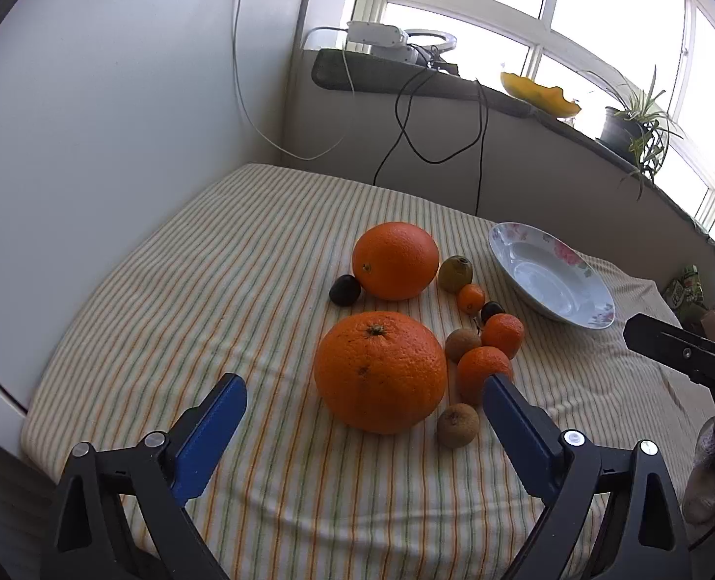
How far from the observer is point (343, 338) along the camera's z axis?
6.06 inches

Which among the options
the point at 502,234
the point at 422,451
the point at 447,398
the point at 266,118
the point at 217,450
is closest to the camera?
the point at 217,450

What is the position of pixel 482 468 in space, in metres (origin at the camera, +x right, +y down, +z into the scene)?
(0.076, 0.110, 0.150)

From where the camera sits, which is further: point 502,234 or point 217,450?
point 502,234

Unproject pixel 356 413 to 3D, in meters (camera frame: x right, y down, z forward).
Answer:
(-0.001, 0.061, 0.140)

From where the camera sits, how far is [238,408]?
0.10m

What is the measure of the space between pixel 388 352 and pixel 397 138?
1.637ft

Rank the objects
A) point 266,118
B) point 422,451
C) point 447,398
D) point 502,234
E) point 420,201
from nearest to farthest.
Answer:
point 422,451 → point 447,398 → point 502,234 → point 420,201 → point 266,118

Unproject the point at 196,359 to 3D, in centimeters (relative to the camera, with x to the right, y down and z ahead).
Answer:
(-10.6, 4.5, 17.4)

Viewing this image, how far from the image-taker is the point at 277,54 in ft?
1.27

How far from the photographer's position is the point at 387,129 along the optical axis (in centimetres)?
51.2

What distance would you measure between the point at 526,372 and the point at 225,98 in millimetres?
461

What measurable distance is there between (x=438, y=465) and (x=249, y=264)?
216mm

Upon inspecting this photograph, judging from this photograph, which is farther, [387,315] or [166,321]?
[166,321]

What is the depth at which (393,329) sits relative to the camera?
155 millimetres

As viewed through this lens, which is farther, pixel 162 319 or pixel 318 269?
pixel 318 269

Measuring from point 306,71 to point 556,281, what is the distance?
55.3 cm

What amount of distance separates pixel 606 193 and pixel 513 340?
23.49 inches

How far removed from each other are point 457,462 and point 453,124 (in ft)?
1.78

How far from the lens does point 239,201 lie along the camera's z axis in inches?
12.93

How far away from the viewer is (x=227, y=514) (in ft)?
0.36

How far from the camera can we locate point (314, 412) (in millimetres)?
166

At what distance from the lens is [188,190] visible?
312mm
